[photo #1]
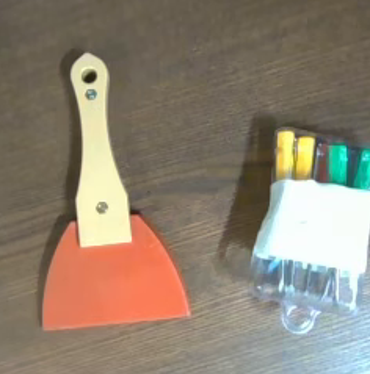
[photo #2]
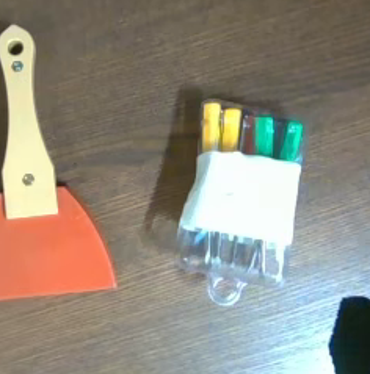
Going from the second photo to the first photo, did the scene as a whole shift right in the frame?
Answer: yes
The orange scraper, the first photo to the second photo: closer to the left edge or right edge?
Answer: left edge
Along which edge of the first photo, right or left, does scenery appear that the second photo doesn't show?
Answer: left
